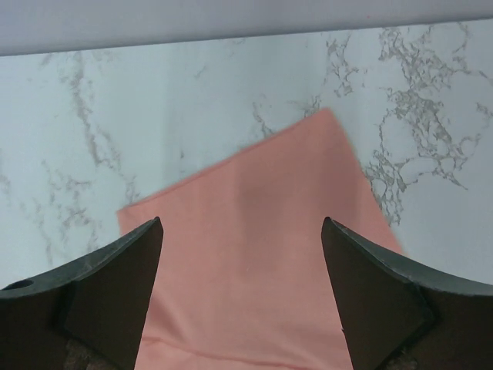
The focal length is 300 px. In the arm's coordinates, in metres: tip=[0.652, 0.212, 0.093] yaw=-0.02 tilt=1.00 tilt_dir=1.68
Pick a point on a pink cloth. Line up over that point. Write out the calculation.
Pink cloth: pixel (242, 301)
Spot straight below the gripper: (261, 226)
Error right in the picture ≈ -0.015 m
Error up in the picture ≈ -0.053 m
Picture right, in the arm's axes = (cos(yaw), sin(yaw)) = (cos(-0.02), sin(-0.02)) = (1.000, -0.020)
Picture up, in the arm's axes = (-sin(yaw), cos(yaw)) = (0.020, 1.000)
Move = error right × picture right + error up × picture up = -0.015 × (1.000, -0.020) + (-0.053) × (0.020, 1.000) = (-0.016, -0.053) m
Target = tip + move = (0.652, 0.212) + (-0.016, -0.053) = (0.636, 0.159) m
Length of the move = √((-0.016)² + (-0.053)²) = 0.055 m
Lined up before the move (within 0.02 m)? 0.055 ≥ 0.02, so no
